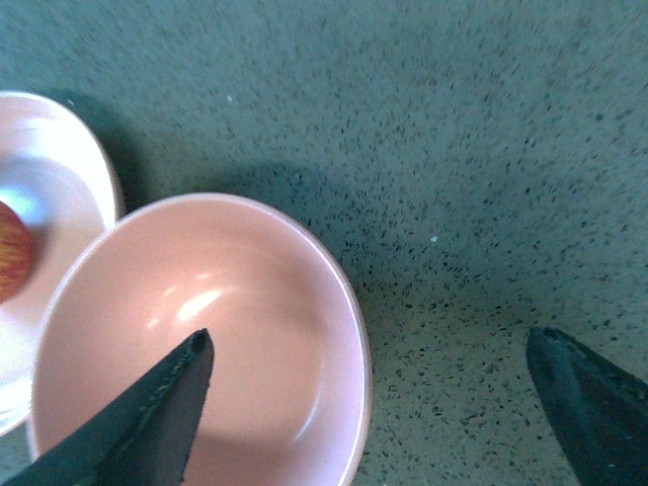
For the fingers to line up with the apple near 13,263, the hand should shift 16.9 centimeters left.
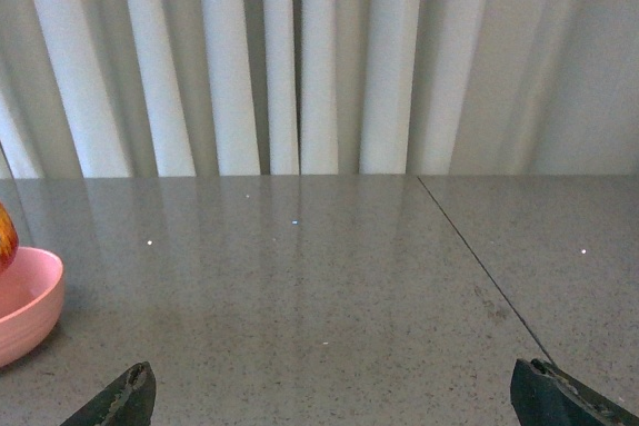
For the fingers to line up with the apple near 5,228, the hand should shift 18.9 centimeters left.
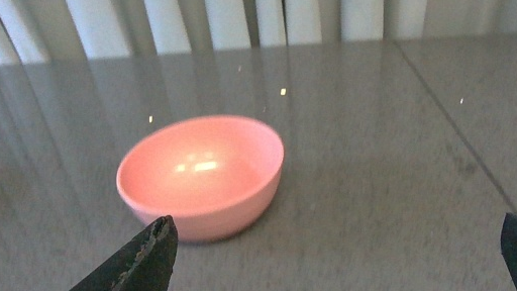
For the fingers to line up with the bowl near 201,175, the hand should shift 9.8 centimeters left.
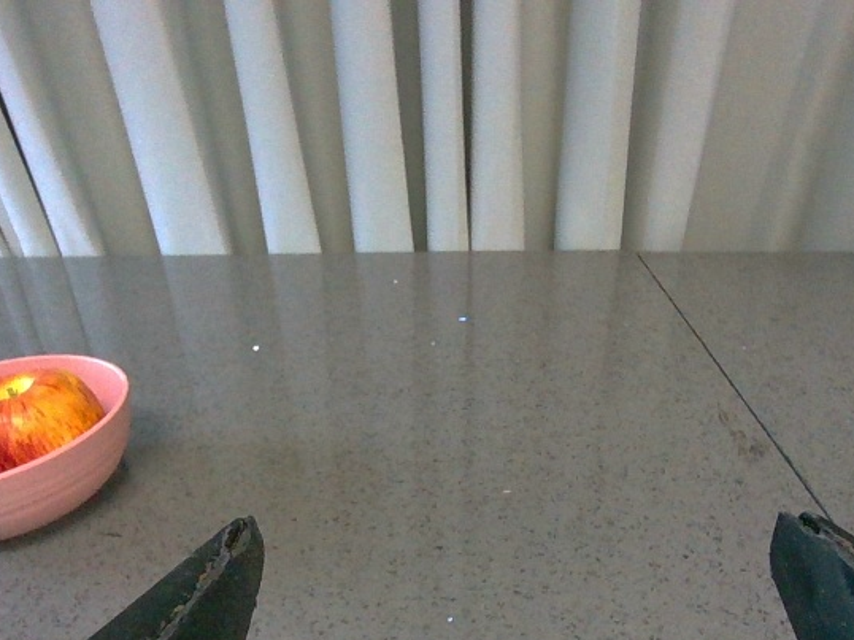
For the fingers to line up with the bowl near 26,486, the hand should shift 20.2 centimeters left.
